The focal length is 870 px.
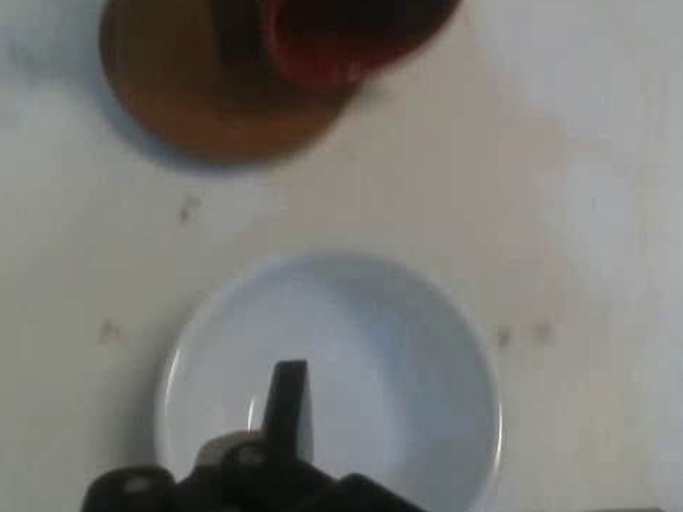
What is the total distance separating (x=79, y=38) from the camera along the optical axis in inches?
18.94

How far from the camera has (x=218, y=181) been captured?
0.456m

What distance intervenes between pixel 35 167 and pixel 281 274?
15.9 centimetres

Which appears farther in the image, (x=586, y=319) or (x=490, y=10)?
(x=490, y=10)

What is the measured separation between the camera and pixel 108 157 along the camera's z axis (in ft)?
1.510

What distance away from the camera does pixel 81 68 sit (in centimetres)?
47.5

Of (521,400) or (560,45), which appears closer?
(521,400)

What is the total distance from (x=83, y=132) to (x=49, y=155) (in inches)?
0.85

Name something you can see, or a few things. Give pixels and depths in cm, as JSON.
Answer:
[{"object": "bowl", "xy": [365, 349], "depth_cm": 41.5}]

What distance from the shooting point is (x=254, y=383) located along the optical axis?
0.407m

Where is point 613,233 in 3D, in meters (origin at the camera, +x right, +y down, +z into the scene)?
(0.142, -0.012, 0.456)

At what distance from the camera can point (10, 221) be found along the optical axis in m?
0.448

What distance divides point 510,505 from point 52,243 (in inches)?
10.26

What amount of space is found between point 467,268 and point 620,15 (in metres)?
0.181

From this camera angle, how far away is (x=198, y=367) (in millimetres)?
379

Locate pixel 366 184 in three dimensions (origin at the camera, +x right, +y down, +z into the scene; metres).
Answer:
(0.013, -0.038, 0.460)

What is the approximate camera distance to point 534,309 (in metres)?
0.442
